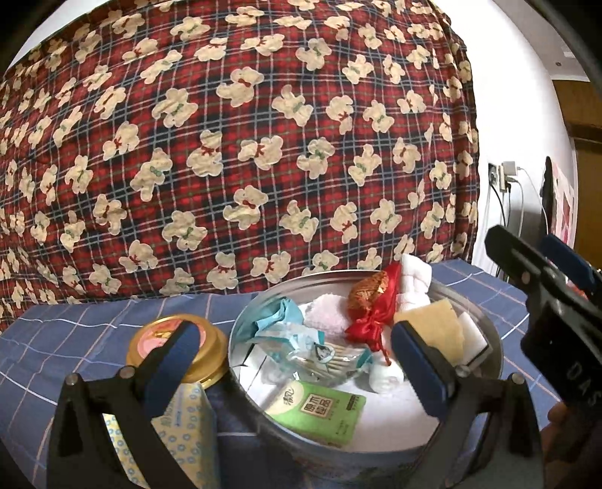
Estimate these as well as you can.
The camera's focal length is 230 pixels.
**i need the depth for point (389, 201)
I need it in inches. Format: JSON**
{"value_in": 17.4}

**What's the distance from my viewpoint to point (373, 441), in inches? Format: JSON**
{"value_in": 5.2}

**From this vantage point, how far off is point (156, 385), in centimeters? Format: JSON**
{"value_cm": 6.3}

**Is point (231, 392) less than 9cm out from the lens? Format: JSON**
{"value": false}

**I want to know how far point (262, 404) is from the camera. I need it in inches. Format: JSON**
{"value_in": 6.9}

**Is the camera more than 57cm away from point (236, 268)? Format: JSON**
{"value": false}

